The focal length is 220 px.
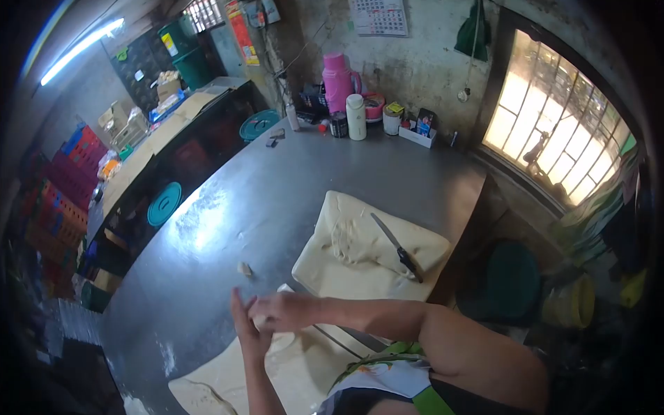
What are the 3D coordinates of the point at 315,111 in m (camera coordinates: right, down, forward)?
(-0.095, -0.581, 1.207)

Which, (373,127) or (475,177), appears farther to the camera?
(373,127)

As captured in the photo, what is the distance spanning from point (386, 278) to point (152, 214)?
1.924 metres

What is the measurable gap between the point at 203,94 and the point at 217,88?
0.172m

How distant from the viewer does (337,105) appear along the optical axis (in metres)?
1.043

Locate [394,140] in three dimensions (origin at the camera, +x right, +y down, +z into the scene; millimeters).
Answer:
(330, -353, 1052)

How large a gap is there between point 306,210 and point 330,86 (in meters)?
0.645

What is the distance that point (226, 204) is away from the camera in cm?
93.6

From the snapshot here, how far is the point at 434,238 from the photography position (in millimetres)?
665

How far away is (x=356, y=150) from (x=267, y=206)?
1.694 ft

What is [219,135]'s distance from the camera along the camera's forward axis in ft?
6.552

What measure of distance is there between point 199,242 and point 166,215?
0.903 meters

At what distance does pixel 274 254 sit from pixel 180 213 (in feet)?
2.076

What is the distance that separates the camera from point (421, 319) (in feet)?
1.113

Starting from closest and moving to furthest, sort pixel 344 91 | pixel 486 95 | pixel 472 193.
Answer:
1. pixel 486 95
2. pixel 472 193
3. pixel 344 91

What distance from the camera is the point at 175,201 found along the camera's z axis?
1.419 meters

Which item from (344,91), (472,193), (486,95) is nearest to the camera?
(486,95)

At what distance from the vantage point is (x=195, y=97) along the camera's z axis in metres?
1.782

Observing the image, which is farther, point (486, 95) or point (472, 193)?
point (472, 193)

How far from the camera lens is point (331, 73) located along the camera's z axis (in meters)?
0.878

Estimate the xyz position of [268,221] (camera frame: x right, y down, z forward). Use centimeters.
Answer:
(-26.5, 5.7, 86.6)

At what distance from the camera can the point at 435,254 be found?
0.625 m

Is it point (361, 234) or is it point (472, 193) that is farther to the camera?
point (472, 193)
